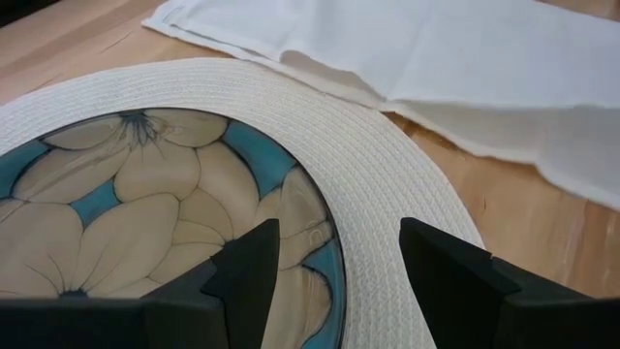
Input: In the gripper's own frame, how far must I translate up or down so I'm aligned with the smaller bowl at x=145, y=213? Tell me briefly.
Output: Move 2.3 centimeters down.
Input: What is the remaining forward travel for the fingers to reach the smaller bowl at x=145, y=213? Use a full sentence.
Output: The forward distance from the fingertips along the gripper's pointing direction to the smaller bowl at x=145, y=213 is 6.0 centimeters.
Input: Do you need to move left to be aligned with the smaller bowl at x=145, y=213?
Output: yes
